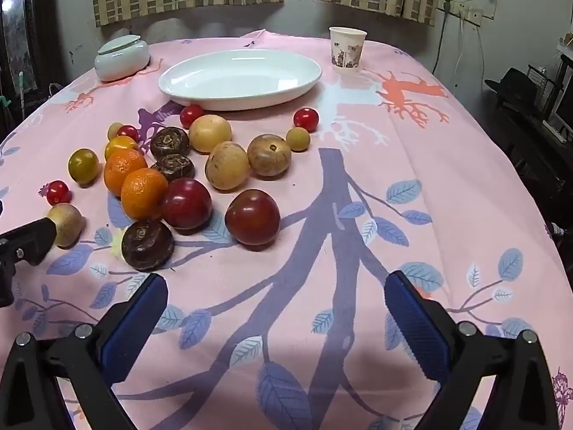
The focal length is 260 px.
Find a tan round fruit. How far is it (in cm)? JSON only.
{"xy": [227, 167], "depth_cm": 21.0}
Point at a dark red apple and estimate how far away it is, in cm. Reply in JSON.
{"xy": [187, 203], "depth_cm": 18.1}
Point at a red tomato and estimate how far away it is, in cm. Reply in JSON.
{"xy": [305, 119], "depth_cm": 28.8}
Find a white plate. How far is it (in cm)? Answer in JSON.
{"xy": [239, 78], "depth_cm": 40.6}
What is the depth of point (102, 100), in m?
0.381
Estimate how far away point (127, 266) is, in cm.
17.3
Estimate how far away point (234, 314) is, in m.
0.154
